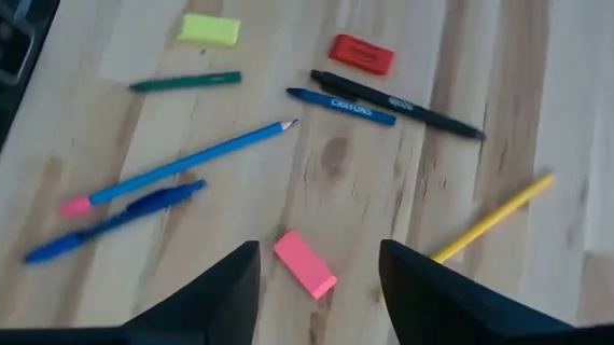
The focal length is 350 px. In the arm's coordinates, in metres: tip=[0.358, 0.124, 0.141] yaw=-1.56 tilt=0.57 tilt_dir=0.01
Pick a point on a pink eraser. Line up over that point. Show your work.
Pink eraser: at (306, 264)
Going straight down, the gripper lands at: (305, 264)
Gap right in the image ≈ 0.001 m
Gap up in the image ≈ 0.000 m
Image right, in the arm's axes = (cos(yaw), sin(yaw)) = (cos(-1.56), sin(-1.56)) = (0.011, -1.000)
Image up, in the arm's axes = (-sin(yaw), cos(yaw)) = (1.000, 0.011)
Move = gap right × image right + gap up × image up = 0.001 × (0.011, -1.000) + 0.000 × (1.000, 0.011) = (0.000, -0.001) m
Target = tip + move = (0.358, 0.124) + (0.000, -0.001) = (0.358, 0.123) m
Length of the move = √(0.000² + (-0.001)²) = 0.001 m
Lined up before the move (within 0.02 m)? 0.001 < 0.02, so yes
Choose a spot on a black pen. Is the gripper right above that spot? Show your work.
Black pen: at (398, 105)
Going straight down, the gripper lands at: (305, 264)
Gap right in the image ≈ 0.073 m
Gap up in the image ≈ 0.122 m
Image right, in the arm's axes = (cos(yaw), sin(yaw)) = (cos(-1.56), sin(-1.56)) = (0.011, -1.000)
Image up, in the arm's axes = (-sin(yaw), cos(yaw)) = (1.000, 0.011)
Move = gap right × image right + gap up × image up = 0.073 × (0.011, -1.000) + 0.122 × (1.000, 0.011) = (0.123, -0.072) m
Target = tip + move = (0.358, 0.124) + (0.123, -0.072) = (0.481, 0.052) m
Length of the move = √(0.123² + (-0.072)²) = 0.143 m
Lined up (within 0.02 m)? 0.143 ≥ 0.02, so no
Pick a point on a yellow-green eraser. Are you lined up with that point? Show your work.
Yellow-green eraser: at (209, 30)
Going straight down, the gripper lands at: (305, 264)
Gap right in the image ≈ -0.077 m
Gap up in the image ≈ 0.186 m
Image right, in the arm's axes = (cos(yaw), sin(yaw)) = (cos(-1.56), sin(-1.56)) = (0.011, -1.000)
Image up, in the arm's axes = (-sin(yaw), cos(yaw)) = (1.000, 0.011)
Move = gap right × image right + gap up × image up = -0.077 × (0.011, -1.000) + 0.186 × (1.000, 0.011) = (0.185, 0.079) m
Target = tip + move = (0.358, 0.124) + (0.185, 0.079) = (0.543, 0.203) m
Length of the move = √(0.185² + 0.079²) = 0.201 m
Lined up (within 0.02 m)? 0.201 ≥ 0.02, so no
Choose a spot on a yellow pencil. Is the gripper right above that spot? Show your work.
Yellow pencil: at (491, 219)
Going straight down, the gripper lands at: (305, 264)
Gap right in the image ≈ 0.140 m
Gap up in the image ≈ 0.032 m
Image right, in the arm's axes = (cos(yaw), sin(yaw)) = (cos(-1.56), sin(-1.56)) = (0.011, -1.000)
Image up, in the arm's axes = (-sin(yaw), cos(yaw)) = (1.000, 0.011)
Move = gap right × image right + gap up × image up = 0.140 × (0.011, -1.000) + 0.032 × (1.000, 0.011) = (0.034, -0.140) m
Target = tip + move = (0.358, 0.124) + (0.034, -0.140) = (0.392, -0.016) m
Length of the move = √(0.034² + (-0.140)²) = 0.144 m
Lined up (within 0.02 m)? 0.144 ≥ 0.02, so no
